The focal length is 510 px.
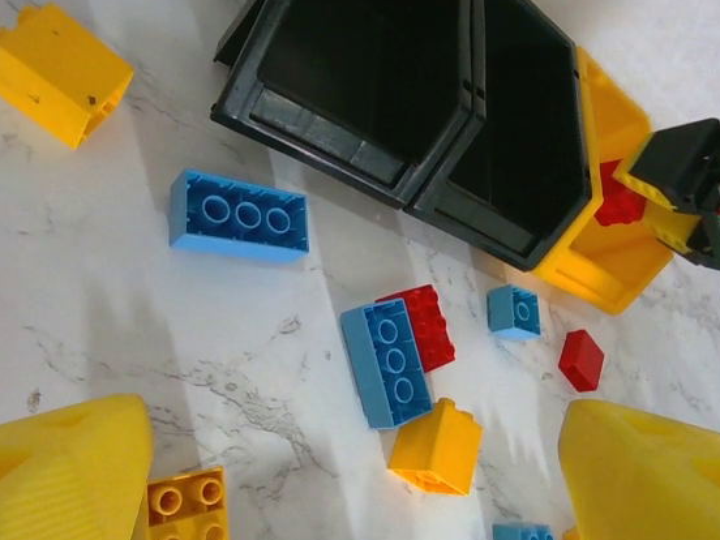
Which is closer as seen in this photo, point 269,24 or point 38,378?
point 38,378

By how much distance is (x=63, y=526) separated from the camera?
69 mm

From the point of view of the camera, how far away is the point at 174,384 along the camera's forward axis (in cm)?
21.9

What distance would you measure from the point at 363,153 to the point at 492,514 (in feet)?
0.763

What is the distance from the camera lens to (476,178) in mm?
398

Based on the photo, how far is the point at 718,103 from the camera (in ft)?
2.123

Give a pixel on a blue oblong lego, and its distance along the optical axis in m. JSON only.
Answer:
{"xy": [386, 361], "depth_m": 0.268}

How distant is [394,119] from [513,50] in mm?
142

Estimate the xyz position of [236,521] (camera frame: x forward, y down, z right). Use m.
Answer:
(0.220, 0.109, -0.054)

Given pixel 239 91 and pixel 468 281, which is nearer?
pixel 239 91

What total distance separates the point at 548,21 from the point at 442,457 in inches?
12.41

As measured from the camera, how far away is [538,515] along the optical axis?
0.343m

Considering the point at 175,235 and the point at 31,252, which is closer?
the point at 31,252

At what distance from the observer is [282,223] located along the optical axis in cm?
25.3

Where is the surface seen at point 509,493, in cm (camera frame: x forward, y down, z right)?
(33.1, 14.5, 9.6)

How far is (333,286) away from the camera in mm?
287

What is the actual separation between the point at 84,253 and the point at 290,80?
0.159 metres

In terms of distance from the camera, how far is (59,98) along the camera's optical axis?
19.3 cm

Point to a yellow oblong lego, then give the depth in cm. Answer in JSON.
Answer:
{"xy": [185, 523], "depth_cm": 18.9}
